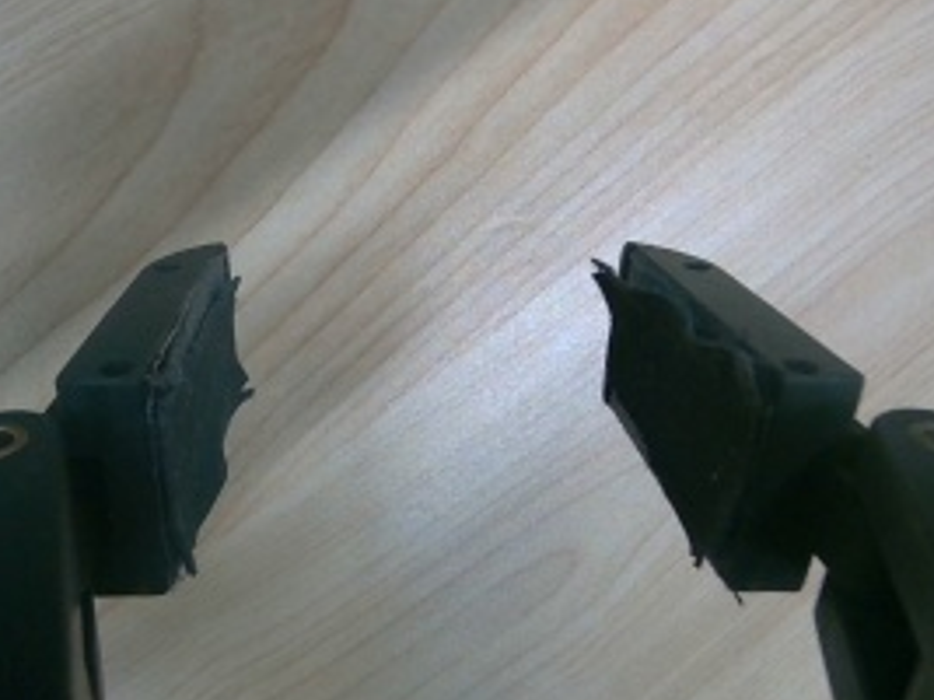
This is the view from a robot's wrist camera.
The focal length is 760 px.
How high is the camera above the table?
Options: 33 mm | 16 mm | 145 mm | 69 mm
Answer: 145 mm
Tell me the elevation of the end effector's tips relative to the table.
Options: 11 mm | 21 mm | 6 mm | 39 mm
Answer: 39 mm
